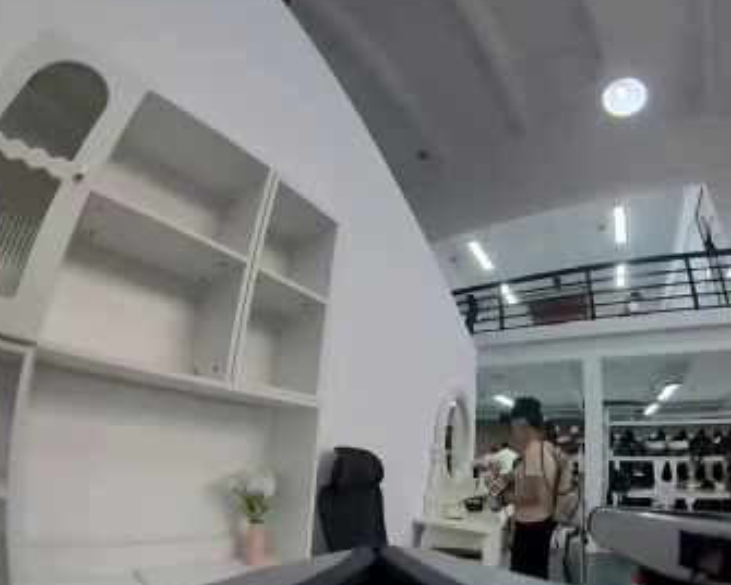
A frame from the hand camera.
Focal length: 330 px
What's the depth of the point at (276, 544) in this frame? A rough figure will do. Approximately 31 in.
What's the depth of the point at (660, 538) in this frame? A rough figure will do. Approximately 4 in.
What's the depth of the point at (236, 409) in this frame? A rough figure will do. Approximately 38 in.
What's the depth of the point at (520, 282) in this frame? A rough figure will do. Approximately 196 in.
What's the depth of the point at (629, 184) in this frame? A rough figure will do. Approximately 168 in.
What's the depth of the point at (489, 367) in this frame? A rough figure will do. Approximately 185 in.
